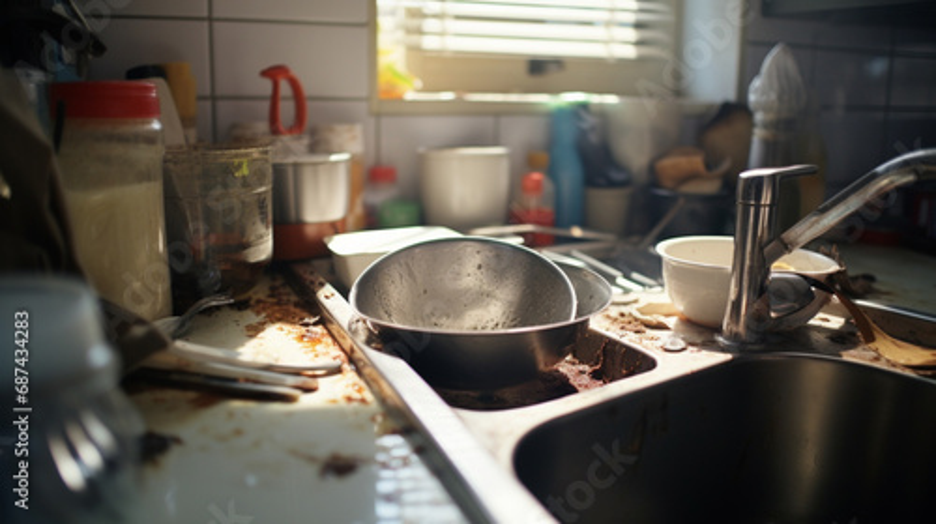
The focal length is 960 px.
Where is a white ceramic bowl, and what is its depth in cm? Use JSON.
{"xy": [714, 274], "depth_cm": 88.6}
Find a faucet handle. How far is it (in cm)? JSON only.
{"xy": [766, 182], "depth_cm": 81.8}
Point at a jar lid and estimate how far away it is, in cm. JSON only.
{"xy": [105, 100], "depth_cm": 74.8}
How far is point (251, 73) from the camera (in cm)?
116.4
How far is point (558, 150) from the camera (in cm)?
132.1
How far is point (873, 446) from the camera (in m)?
0.831
